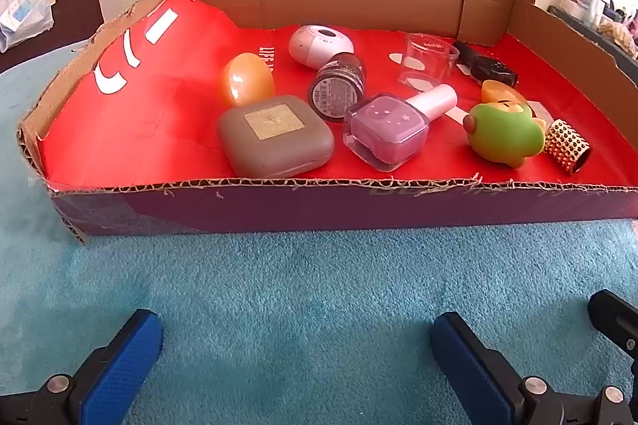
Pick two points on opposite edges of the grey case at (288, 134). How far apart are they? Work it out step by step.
True span ≈ 4.9 cm
Endpoints: (225, 153), (326, 124)
Span in pixels = √((326 − 225)² + (153 − 124)²) = 105 px
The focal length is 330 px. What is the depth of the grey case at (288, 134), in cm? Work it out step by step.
Distance = focal length × true span ÷ span in pixels = 330 × 4.9 ÷ 105 = 15.4 cm
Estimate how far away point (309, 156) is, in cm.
14.2
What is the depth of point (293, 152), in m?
0.14
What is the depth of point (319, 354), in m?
0.10
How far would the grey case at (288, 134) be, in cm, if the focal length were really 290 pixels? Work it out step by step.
Distance = focal length × true span ÷ span in pixels = 290 × 4.9 ÷ 105 = 13.5 cm
